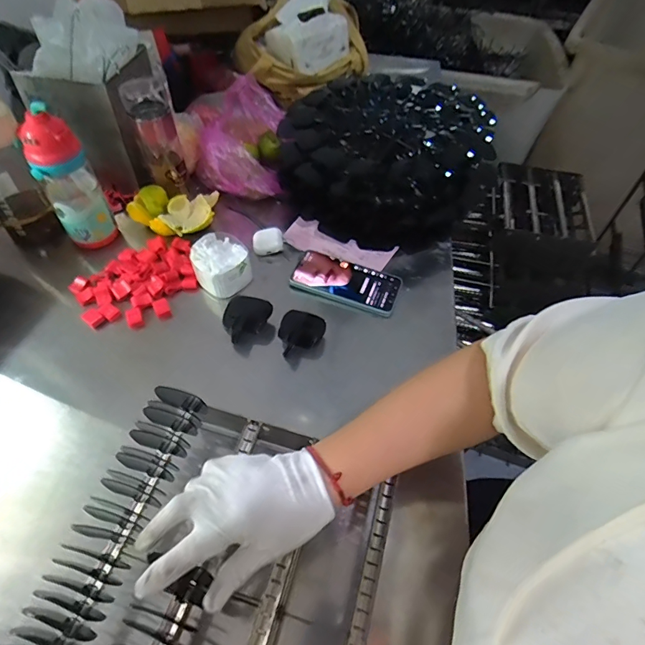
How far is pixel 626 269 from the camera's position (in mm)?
1299

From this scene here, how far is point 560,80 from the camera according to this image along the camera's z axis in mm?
1430

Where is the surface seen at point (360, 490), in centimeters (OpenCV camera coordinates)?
(3.6, 15.8, 40.6)

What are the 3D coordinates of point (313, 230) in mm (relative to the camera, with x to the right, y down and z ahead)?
(-15, -156, 732)

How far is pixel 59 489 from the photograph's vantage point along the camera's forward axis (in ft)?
1.550

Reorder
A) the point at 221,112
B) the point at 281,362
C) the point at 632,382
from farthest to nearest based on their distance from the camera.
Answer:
the point at 221,112 > the point at 281,362 > the point at 632,382

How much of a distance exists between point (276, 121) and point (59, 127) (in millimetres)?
359

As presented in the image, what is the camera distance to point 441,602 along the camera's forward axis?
44.8 cm

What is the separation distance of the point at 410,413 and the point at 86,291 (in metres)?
0.506

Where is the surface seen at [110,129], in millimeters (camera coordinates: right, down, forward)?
(-341, -311, 698)

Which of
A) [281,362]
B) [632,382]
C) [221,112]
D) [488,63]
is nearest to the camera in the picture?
[632,382]

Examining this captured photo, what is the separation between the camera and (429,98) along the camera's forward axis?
2.692ft

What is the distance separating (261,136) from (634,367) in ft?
2.545

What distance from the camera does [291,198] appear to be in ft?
2.487

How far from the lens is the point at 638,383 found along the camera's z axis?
222mm

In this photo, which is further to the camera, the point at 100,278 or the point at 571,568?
the point at 100,278

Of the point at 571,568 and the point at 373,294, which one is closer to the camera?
the point at 571,568

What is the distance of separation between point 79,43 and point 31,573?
690mm

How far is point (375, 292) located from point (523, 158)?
150.5 cm

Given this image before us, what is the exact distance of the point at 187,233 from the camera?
70.4cm

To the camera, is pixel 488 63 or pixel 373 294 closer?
pixel 373 294

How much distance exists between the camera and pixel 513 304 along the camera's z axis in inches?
50.66

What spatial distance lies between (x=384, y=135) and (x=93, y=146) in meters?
0.486
